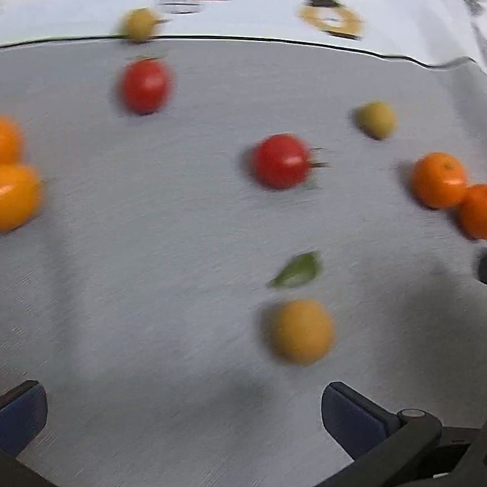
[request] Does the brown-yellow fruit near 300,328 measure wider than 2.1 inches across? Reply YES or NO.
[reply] NO
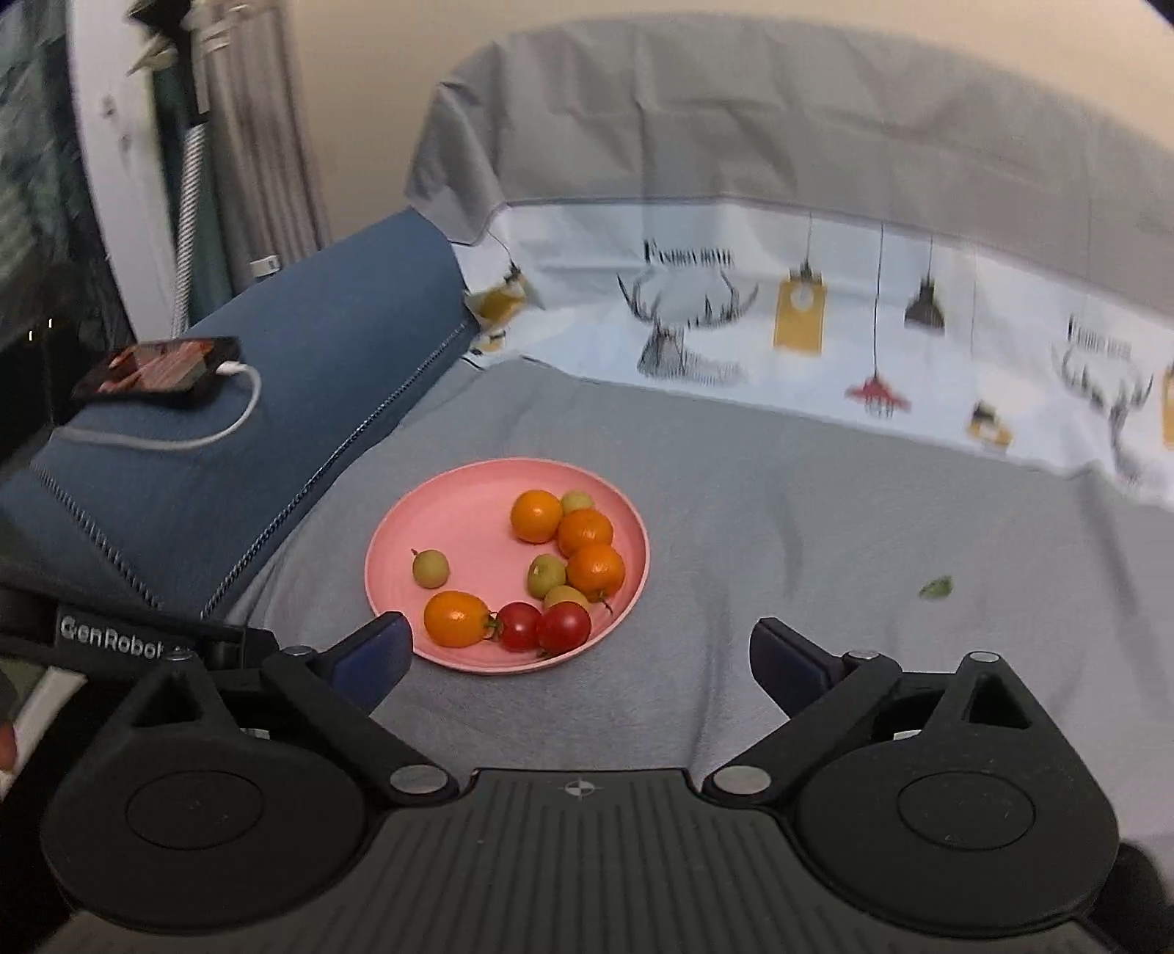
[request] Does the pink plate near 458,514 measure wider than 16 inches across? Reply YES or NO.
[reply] NO
